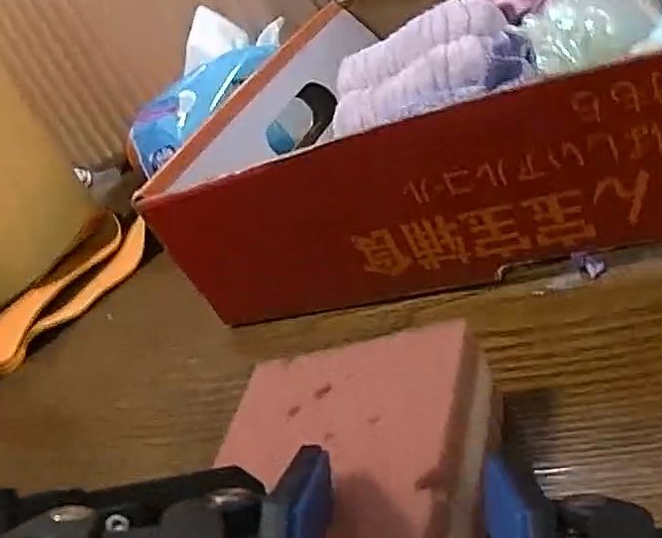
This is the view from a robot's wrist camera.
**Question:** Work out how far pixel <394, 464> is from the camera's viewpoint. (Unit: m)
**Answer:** 0.145

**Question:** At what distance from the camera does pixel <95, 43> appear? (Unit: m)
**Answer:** 0.585

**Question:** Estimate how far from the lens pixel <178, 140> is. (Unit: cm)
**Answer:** 47.3

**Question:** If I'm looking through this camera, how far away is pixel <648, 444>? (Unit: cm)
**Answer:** 16.5

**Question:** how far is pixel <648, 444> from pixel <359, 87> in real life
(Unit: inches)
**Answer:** 9.4

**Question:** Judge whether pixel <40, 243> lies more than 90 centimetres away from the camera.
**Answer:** nope

